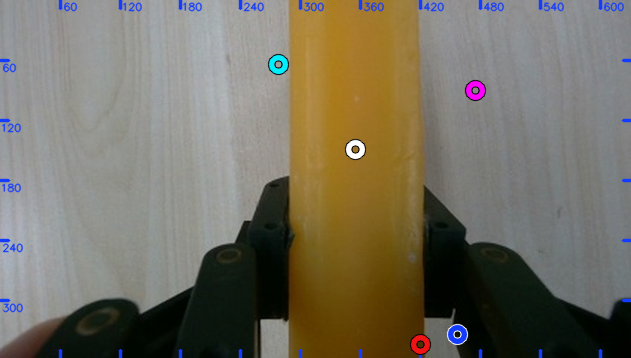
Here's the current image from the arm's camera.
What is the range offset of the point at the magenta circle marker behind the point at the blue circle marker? Roughly 0.064m
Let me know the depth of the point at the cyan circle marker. Roughly 0.148m
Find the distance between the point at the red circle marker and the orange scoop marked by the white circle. Roughly 0.046m
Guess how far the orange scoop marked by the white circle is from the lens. Roughly 0.071m
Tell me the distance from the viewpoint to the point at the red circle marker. Roughly 0.073m
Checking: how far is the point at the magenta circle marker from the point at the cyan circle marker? Roughly 0.088m
